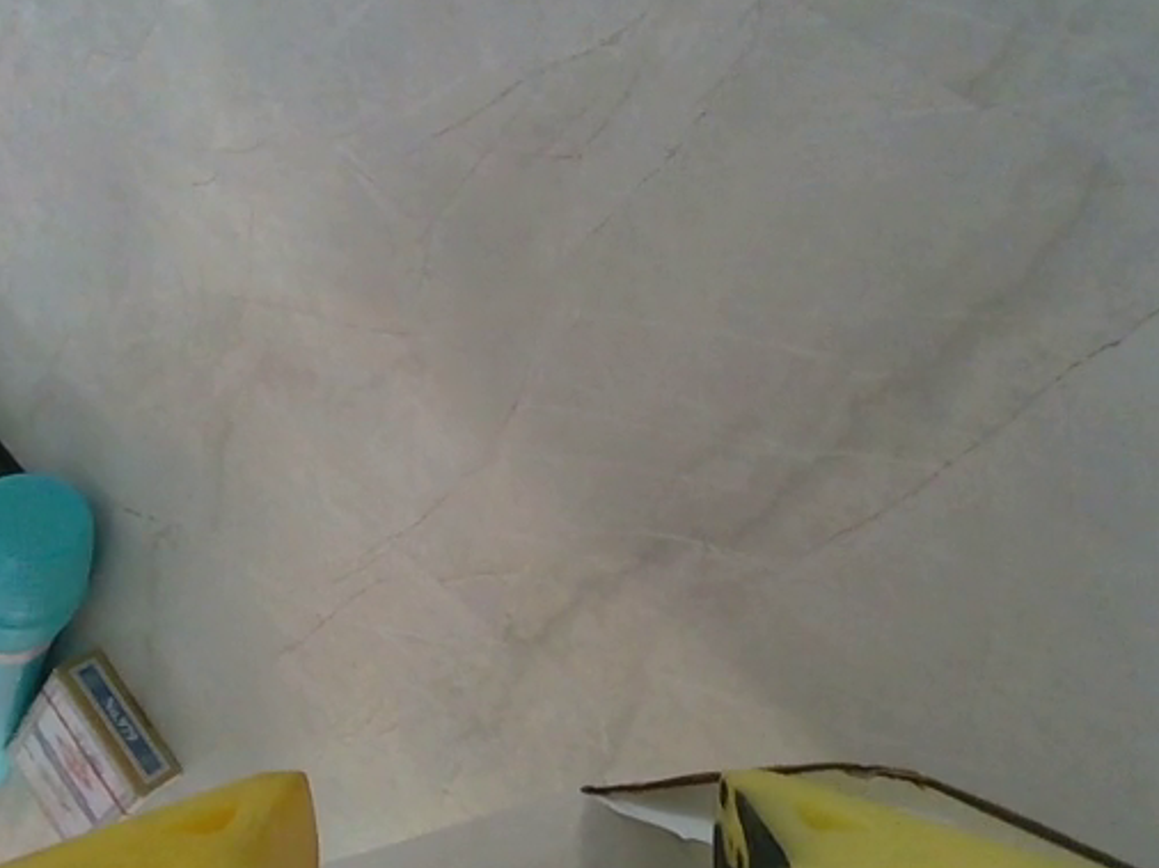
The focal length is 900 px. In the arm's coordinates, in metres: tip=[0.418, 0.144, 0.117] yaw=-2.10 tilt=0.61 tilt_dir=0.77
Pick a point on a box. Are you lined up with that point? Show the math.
Box: at (88, 750)
Going straight down, the gripper lands at: (804, 525)
Error right in the image ~ -0.249 m
Error up in the image ~ -0.134 m
Image right, in the arm's axes = (cos(yaw), sin(yaw)) = (cos(-2.10), sin(-2.10)) = (-0.505, -0.863)
Image up, in the arm's axes = (-sin(yaw), cos(yaw)) = (0.863, -0.505)
Move = error right * image right + error up * image up = -0.249 * (-0.505, -0.863) + (-0.134) * (0.863, -0.505) = (0.010, 0.283) m
New position = tip + move = (0.418, 0.144) + (0.010, 0.283) = (0.428, 0.427) m
Distance to move = sqrt(0.010**2 + 0.283**2) = 0.283 m
Lined up (within 0.02 m)? 0.283 >= 0.02, so no
